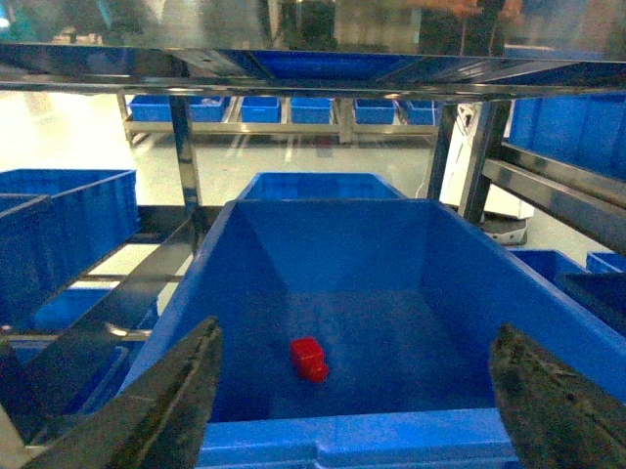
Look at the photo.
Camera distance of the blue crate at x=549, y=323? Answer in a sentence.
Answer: The blue crate at x=549, y=323 sits 35.1 cm from the camera.
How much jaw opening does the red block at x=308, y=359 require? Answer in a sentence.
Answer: Edge to edge, the red block at x=308, y=359 spans 4.1 cm.
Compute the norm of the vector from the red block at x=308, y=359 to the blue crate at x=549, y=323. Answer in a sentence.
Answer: A string stretched from the red block at x=308, y=359 to the blue crate at x=549, y=323 would measure 26.3 cm.
